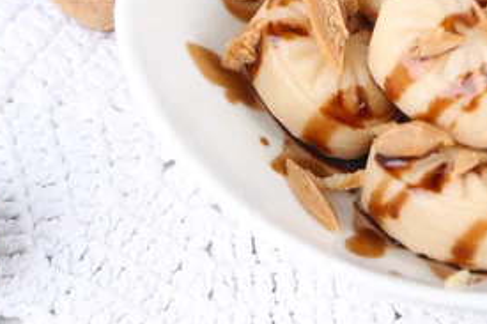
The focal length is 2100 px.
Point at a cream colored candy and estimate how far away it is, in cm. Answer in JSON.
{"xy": [316, 80], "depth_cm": 31.7}
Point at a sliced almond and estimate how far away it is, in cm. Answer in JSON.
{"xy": [328, 23], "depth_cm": 31.8}
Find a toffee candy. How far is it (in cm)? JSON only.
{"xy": [454, 64], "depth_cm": 30.6}
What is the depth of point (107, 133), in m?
0.36
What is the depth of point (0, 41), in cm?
36.7
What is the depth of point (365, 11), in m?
0.33
